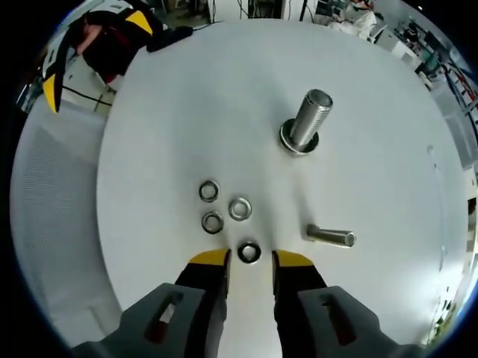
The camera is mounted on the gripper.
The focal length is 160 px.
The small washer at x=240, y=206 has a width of 1.9 cm.
